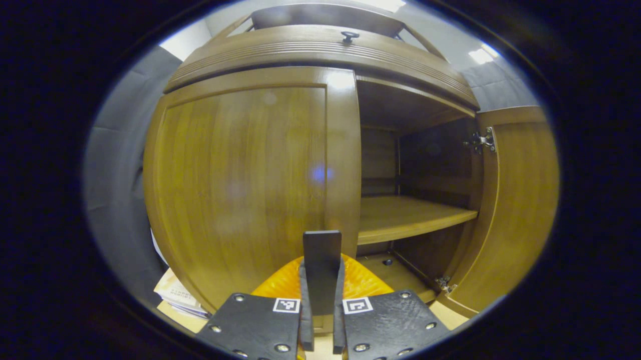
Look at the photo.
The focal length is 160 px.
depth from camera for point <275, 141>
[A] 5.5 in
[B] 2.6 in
[A] 5.5 in
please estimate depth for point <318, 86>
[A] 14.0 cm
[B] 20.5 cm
[A] 14.0 cm
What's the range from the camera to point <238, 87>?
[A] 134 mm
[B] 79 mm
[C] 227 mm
[A] 134 mm
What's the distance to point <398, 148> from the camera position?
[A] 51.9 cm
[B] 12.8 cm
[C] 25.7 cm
[A] 51.9 cm
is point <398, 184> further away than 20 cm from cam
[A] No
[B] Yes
[B] Yes
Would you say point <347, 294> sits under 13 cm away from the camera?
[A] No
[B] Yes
[B] Yes
